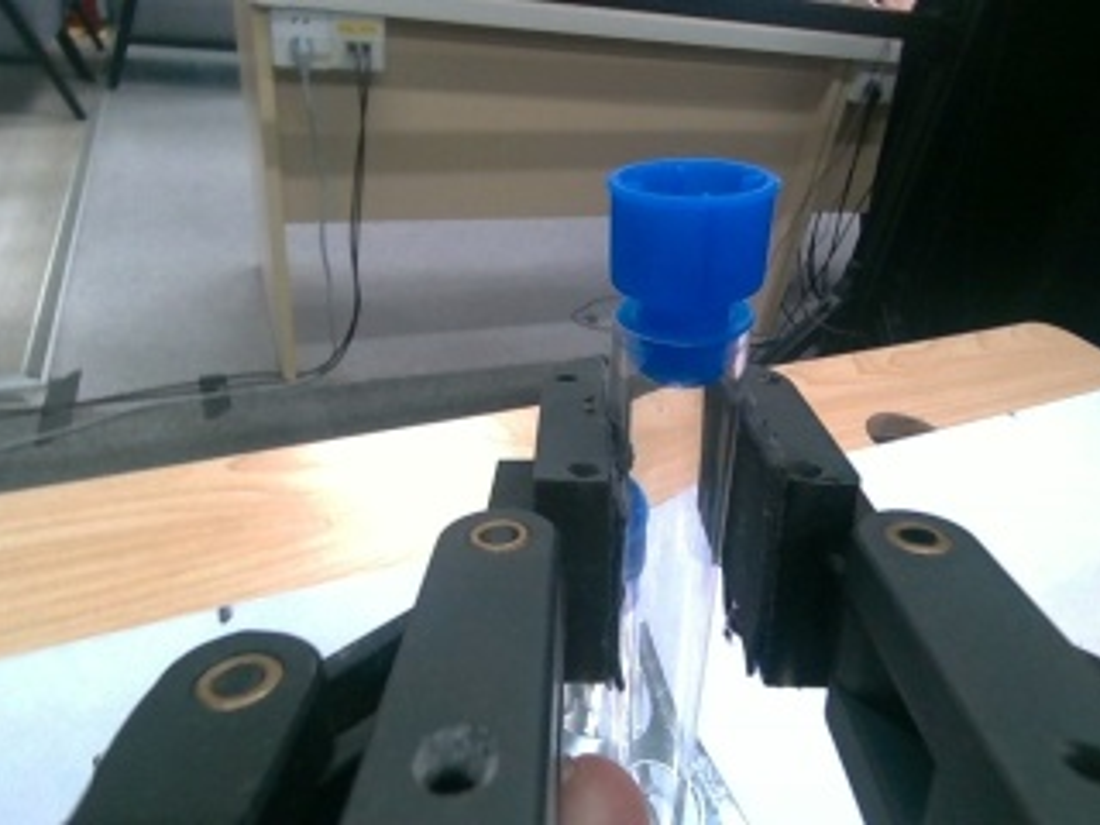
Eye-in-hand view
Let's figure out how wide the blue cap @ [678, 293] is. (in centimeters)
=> 1.6 centimeters.
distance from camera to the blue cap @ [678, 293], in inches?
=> 3.1 inches.
